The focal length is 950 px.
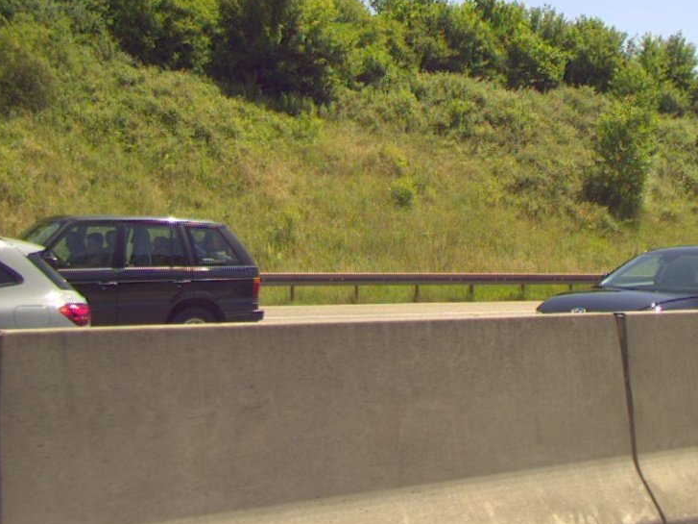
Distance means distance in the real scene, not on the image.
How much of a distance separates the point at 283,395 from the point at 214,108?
30768 millimetres

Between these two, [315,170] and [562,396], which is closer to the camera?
[562,396]

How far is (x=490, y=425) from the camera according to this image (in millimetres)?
4852

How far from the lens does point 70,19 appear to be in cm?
3529

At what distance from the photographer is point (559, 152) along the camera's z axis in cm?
4042

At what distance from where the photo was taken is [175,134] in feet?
104

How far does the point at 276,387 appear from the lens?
4.20 m

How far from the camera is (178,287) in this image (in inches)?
460

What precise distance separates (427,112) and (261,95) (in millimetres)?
8025

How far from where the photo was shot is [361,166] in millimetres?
36373

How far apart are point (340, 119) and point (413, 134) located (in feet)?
10.5

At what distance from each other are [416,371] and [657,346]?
1.78 metres

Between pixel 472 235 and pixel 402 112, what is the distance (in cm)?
990

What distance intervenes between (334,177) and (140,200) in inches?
339

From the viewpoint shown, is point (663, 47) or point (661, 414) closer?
point (661, 414)

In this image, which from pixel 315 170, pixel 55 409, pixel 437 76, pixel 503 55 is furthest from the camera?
pixel 503 55

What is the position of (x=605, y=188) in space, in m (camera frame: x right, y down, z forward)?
(11.13, -3.07, 42.01)

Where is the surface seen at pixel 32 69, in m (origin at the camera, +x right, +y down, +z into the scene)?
(-10.81, -6.29, 31.46)

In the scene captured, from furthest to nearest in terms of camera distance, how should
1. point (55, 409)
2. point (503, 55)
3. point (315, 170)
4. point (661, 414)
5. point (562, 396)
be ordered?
point (503, 55) → point (315, 170) → point (661, 414) → point (562, 396) → point (55, 409)

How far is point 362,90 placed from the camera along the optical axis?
42.2 m

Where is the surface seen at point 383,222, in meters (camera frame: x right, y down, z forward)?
(1.10, -1.27, 31.19)

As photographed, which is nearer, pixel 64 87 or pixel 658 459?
pixel 658 459

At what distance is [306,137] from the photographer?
116 feet
